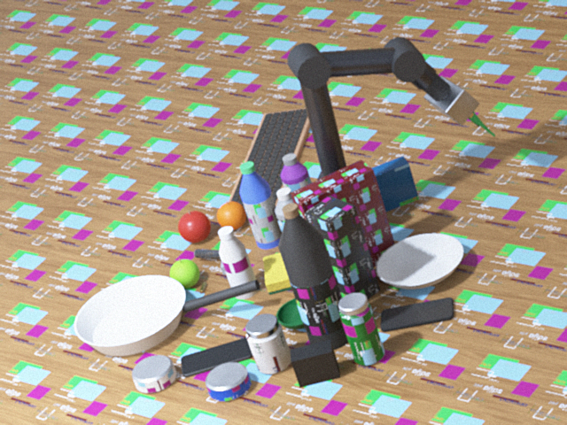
Seen from the camera, the pan seen at (142, 312) lies at a depth of 4.1 meters.
In camera coordinates, the jar seen at (361, 329) has a depth of 3.7 meters.
In camera coordinates, the phone seen at (215, 357) has a depth of 3.9 meters.
